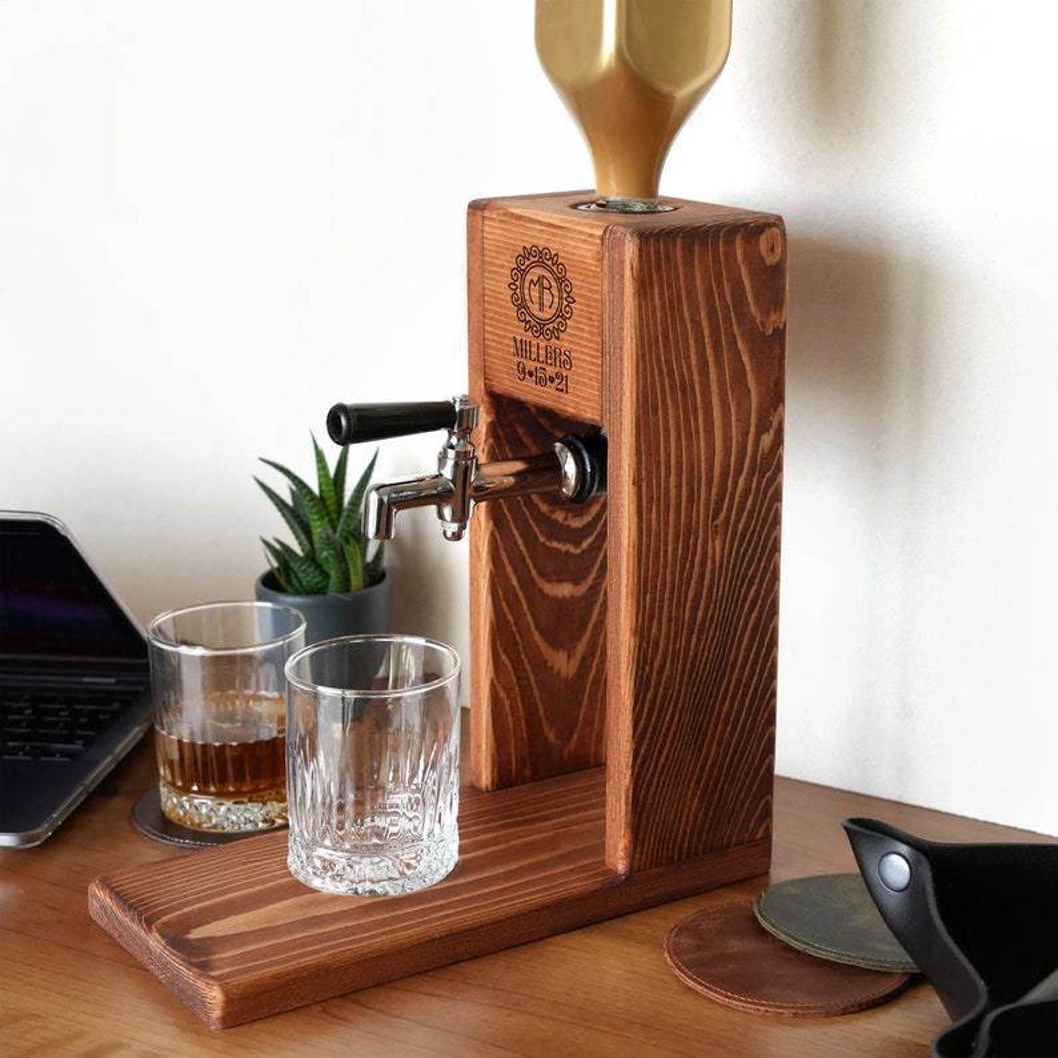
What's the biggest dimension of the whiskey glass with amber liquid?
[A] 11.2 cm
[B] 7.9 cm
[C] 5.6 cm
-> [A] 11.2 cm
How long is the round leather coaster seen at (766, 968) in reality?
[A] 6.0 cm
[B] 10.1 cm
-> [B] 10.1 cm
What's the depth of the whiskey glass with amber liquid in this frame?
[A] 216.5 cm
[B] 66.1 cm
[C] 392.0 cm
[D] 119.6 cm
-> [D] 119.6 cm
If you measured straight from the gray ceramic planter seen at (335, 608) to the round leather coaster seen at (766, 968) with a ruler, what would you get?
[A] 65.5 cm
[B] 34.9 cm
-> [B] 34.9 cm
